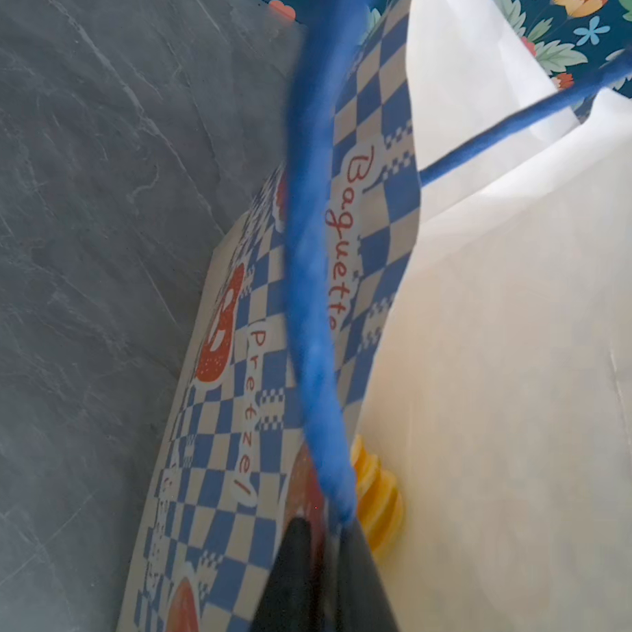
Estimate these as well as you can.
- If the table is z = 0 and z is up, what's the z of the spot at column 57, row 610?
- 0.000 m
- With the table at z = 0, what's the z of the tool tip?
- 0.249 m
